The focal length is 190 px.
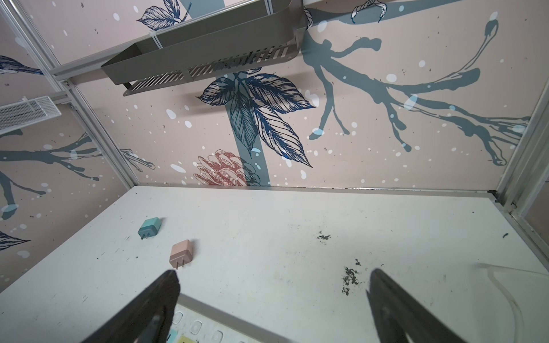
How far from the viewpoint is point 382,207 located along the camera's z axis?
44.9 cm

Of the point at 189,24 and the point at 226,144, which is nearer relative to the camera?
the point at 189,24

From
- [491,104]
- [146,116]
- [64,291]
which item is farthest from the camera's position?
[146,116]

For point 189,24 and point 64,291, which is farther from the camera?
point 64,291

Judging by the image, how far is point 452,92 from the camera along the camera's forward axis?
1.229ft

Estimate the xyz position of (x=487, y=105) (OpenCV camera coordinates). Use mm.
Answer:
(408, -113, 367)

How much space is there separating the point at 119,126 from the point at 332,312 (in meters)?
0.851

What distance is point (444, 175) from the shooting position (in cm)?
45.7

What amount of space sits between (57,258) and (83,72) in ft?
1.654

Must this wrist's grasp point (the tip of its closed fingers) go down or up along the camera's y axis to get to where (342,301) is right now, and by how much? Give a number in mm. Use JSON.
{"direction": "down", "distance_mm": 154}

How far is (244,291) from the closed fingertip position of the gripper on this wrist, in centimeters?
31.7

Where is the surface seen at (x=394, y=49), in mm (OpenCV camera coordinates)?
(232, -214, 369)

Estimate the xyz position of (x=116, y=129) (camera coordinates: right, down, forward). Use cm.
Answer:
(-58.4, -13.5, 71.6)

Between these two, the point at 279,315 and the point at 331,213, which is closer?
the point at 279,315

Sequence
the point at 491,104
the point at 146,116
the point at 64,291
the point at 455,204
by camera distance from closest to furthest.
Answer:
1. the point at 491,104
2. the point at 455,204
3. the point at 64,291
4. the point at 146,116

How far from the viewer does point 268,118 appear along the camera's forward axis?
1.726 feet

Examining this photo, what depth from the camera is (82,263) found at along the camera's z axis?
19.83 inches

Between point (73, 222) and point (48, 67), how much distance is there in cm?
47.7

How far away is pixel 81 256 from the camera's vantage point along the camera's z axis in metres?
0.529

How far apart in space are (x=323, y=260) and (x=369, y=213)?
0.156m

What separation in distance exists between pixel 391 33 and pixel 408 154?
24.9 centimetres

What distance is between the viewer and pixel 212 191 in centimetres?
64.5

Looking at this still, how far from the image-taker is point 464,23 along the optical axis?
32.1cm

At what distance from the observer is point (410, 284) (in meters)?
0.313

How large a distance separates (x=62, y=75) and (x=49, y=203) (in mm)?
381

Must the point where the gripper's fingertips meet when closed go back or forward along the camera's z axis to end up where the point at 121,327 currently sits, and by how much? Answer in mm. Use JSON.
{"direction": "back", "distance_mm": 33}

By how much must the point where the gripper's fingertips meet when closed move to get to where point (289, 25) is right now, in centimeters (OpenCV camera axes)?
(2.3, -23.5, 17.0)
